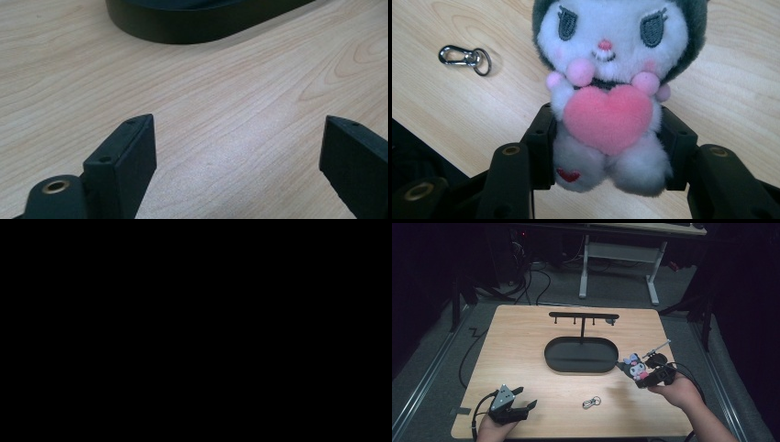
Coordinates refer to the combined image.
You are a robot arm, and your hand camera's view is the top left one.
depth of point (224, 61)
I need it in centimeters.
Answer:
approximately 21.2 centimeters
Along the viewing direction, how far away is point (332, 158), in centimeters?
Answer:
approximately 8.8 centimeters
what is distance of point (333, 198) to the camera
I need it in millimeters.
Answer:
approximately 132 millimeters
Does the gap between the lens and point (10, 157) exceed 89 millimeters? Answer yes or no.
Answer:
yes
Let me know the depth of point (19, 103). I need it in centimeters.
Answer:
approximately 18.4 centimeters
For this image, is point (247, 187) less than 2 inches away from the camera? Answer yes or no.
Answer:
no
